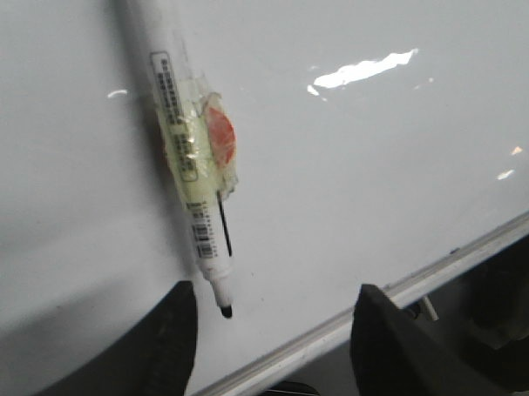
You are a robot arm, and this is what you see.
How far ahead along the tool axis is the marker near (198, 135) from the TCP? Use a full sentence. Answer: Along the gripper's pointing direction, the marker near (198, 135) lies ahead of the fingertips by 5.3 centimeters.
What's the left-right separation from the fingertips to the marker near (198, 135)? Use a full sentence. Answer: Compared with the fingertips, the marker near (198, 135) sits off to the side by 2.8 centimeters left.
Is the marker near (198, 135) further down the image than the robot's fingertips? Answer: No.
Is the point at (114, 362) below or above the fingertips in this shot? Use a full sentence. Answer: The point at (114, 362) appears below the fingertips in the shot.
